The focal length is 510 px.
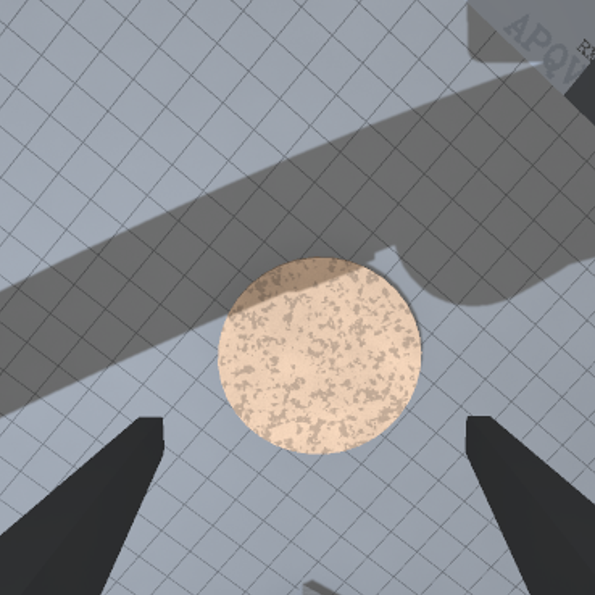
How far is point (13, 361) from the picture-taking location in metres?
0.226

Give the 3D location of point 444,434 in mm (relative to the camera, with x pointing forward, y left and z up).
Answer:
(236, -67, -62)

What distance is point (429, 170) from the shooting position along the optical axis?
21.0 cm

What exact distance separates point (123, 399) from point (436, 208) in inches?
6.28

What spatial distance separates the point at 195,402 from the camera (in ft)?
0.758

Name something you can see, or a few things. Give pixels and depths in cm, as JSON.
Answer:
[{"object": "coaster", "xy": [320, 355], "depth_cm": 22.3}]

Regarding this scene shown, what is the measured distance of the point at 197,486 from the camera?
0.240m

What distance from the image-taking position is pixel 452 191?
0.212 metres

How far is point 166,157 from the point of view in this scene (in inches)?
8.18

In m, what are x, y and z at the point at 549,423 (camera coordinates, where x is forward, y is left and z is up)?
(0.235, -0.116, -0.057)

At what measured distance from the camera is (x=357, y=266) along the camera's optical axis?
0.214 meters

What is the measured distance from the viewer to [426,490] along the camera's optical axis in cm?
24.2

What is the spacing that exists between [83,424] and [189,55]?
16.5 centimetres
